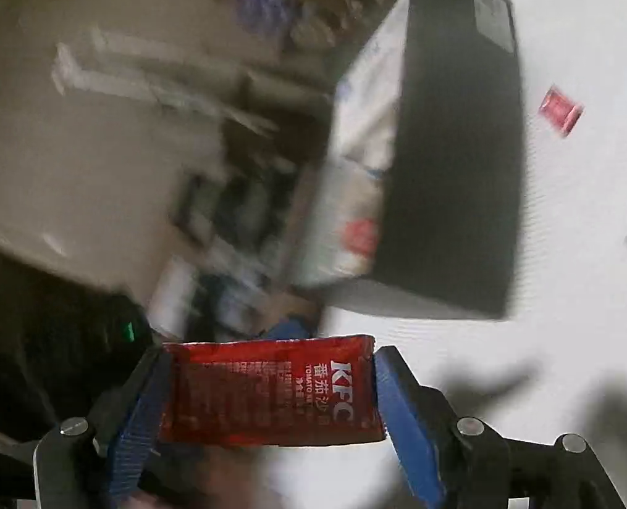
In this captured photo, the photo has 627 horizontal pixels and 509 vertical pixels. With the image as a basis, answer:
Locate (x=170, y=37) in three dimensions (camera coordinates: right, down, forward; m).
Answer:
(-0.754, -1.203, 1.738)

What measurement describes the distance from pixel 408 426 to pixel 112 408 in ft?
0.215

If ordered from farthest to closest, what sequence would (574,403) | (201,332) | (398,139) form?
(201,332)
(398,139)
(574,403)

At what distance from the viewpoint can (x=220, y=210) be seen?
1.297 m

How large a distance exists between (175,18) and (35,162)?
1117 mm

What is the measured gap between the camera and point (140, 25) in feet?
5.563

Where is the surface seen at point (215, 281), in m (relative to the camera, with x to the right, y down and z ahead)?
(-0.317, 0.089, 1.210)

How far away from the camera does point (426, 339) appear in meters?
0.322

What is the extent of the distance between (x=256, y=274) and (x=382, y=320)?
84.6cm

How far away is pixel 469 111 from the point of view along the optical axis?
0.844 ft

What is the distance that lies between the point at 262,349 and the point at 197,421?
1.12 inches

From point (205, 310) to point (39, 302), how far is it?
43.29 inches

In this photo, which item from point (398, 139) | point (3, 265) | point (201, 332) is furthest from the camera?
point (3, 265)

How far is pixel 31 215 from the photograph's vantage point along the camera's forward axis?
1.538 meters

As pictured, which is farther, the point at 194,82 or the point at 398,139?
the point at 194,82

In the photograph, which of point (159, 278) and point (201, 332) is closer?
point (201, 332)

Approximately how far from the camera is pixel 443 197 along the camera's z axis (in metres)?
0.243

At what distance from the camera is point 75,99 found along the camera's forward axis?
160.1 cm

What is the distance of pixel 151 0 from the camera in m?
1.703

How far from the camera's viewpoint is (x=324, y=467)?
0.438 meters

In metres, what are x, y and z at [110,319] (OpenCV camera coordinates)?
(-0.130, 0.043, 0.219)

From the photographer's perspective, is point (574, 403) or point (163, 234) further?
point (163, 234)

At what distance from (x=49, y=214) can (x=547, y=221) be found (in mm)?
2002
